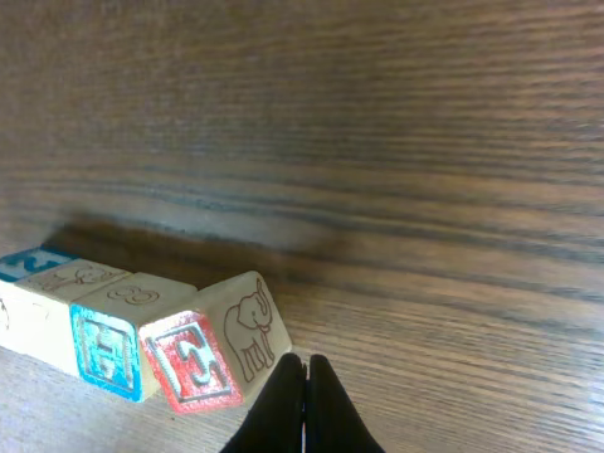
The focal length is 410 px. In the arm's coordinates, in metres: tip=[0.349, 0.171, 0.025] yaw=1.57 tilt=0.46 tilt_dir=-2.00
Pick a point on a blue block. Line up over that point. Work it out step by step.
Blue block: at (106, 339)
Where the gripper would land: (353, 308)
Gap right in the picture ≈ -0.070 m
Gap up in the picture ≈ -0.010 m
Picture right, in the arm's axes = (cos(yaw), sin(yaw)) = (cos(1.57), sin(1.57)) = (0.001, 1.000)
Picture up, in the arm's axes = (-sin(yaw), cos(yaw)) = (-1.000, 0.001)
Move = gap right · picture right + gap up · picture up = -0.070 · (0.001, 1.000) + (-0.010) · (-1.000, 0.001) = (0.010, -0.070) m
Target = tip + move = (0.349, 0.171) + (0.010, -0.070) = (0.359, 0.101) m
Length of the move = √(0.010² + (-0.070)²) = 0.071 m
Lined up already (within 0.02 m)? 0.071 ≥ 0.02, so no
